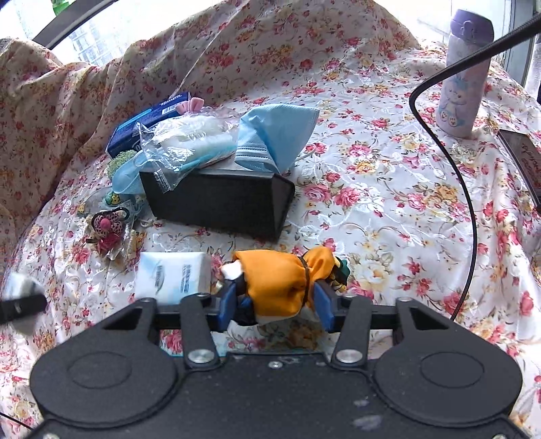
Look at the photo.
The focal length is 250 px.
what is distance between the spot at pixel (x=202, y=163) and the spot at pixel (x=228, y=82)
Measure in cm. About 31.6 cm apart.
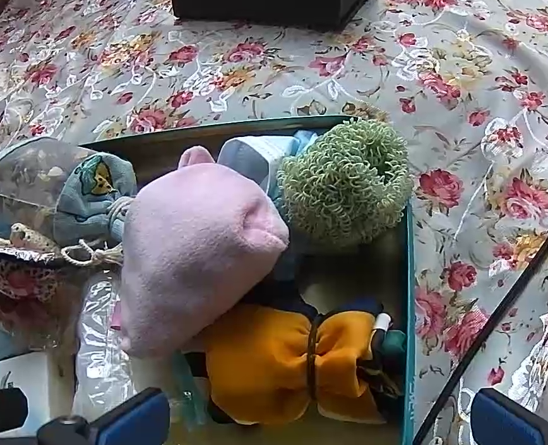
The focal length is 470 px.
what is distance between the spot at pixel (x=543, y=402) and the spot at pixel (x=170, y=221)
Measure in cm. About 16.3 cm apart.
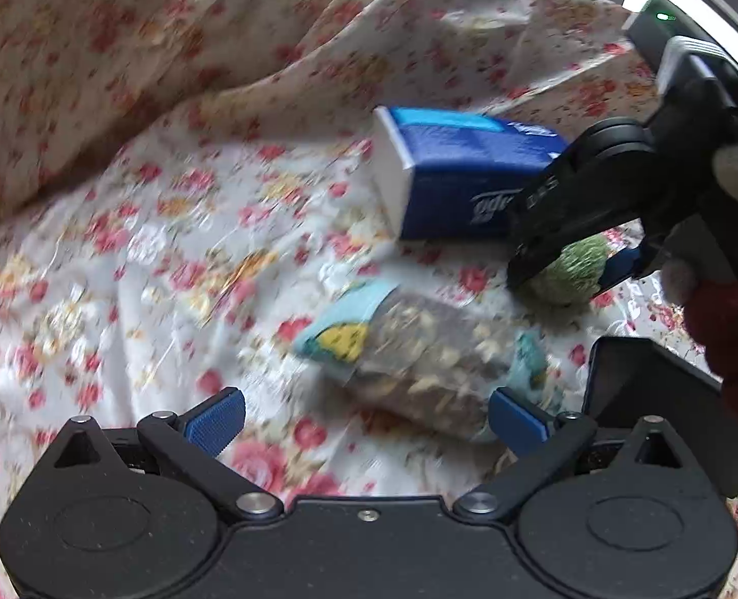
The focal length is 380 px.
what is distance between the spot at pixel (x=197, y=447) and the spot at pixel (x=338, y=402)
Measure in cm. About 10.6 cm apart.
